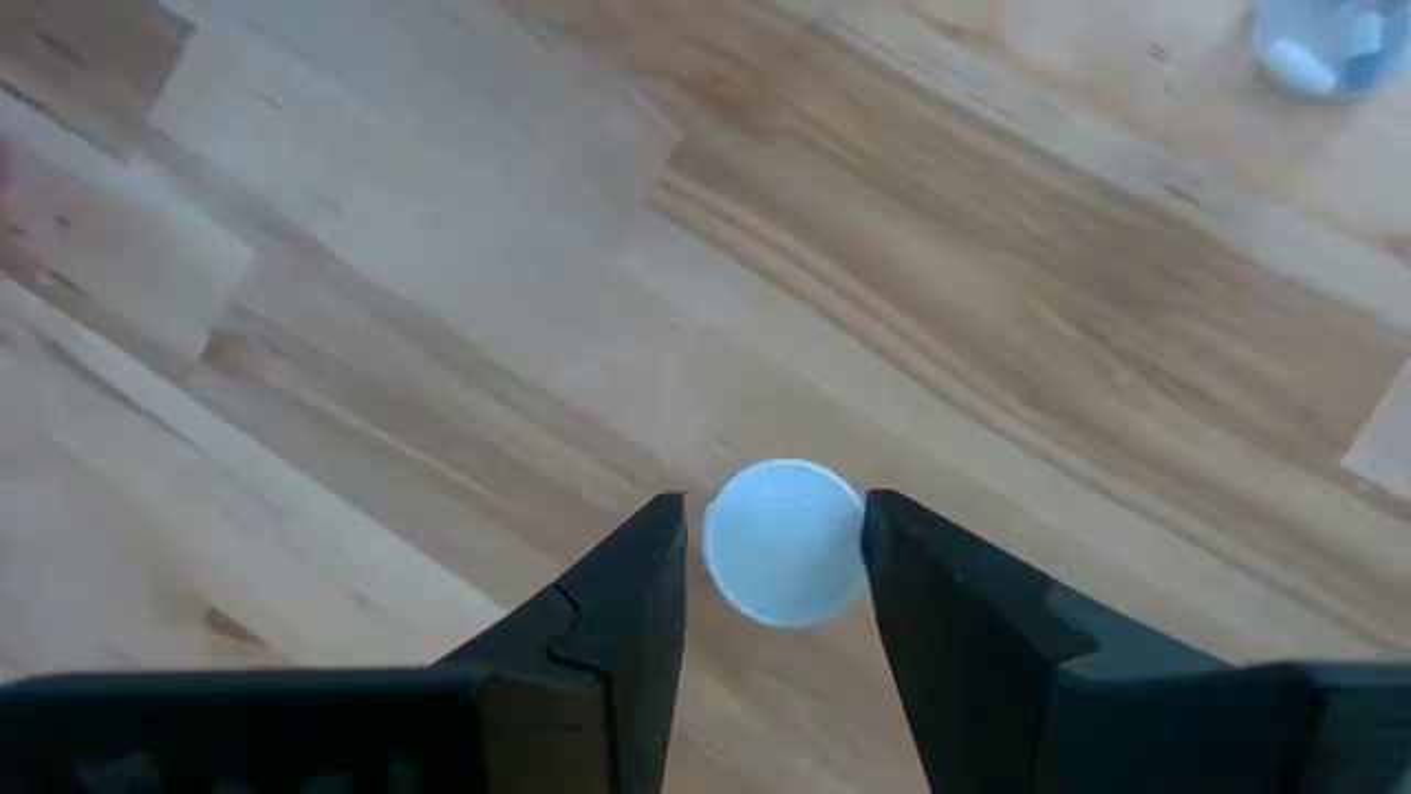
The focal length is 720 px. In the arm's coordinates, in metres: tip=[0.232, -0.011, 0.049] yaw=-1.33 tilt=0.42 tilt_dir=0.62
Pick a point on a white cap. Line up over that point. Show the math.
White cap: pixel (785, 570)
Going straight down, the gripper lands at: (790, 516)
Offset right in the picture ~ 0.000 m
Offset up in the picture ~ -0.009 m
Picture right, in the arm's axes = (cos(yaw), sin(yaw)) = (cos(-1.33), sin(-1.33)) = (0.238, -0.971)
Picture up, in the arm's axes = (-sin(yaw), cos(yaw)) = (0.971, 0.238)
Move = offset right * picture right + offset up * picture up = 0.000 * (0.238, -0.971) + (-0.009) * (0.971, 0.238) = (-0.009, -0.002) m
Target = tip + move = (0.232, -0.011) + (-0.009, -0.002) = (0.223, -0.013) m
Length of the move = sqrt((-0.009)**2 + (-0.002)**2) = 0.009 m
Lined up to begin with (within 0.02 m)? 0.009 < 0.02, so yes
